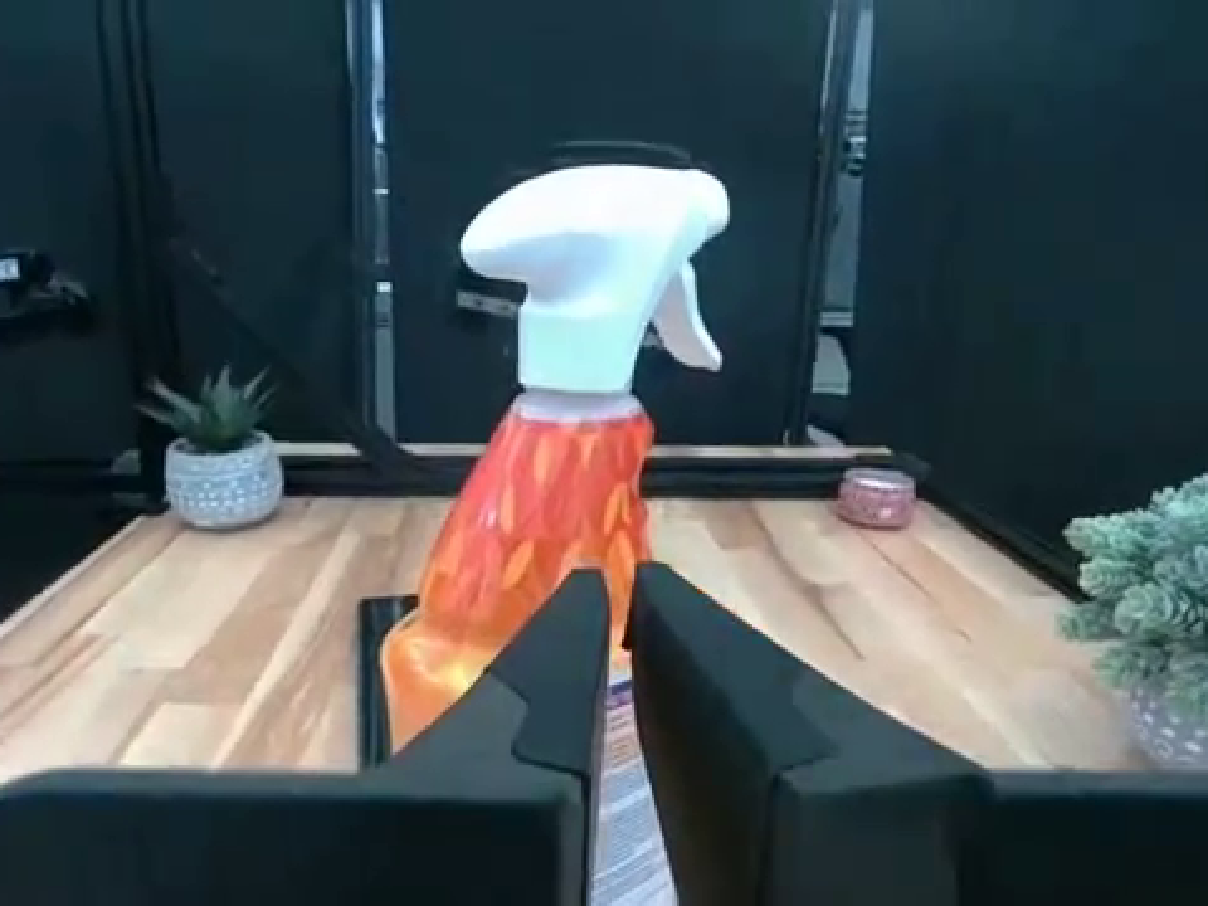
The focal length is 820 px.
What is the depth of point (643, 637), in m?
0.093
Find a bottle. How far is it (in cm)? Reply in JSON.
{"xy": [590, 235], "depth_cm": 20.5}
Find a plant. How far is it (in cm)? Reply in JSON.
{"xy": [215, 419], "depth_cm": 68.0}
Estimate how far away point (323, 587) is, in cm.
57.7
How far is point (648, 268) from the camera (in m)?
0.214
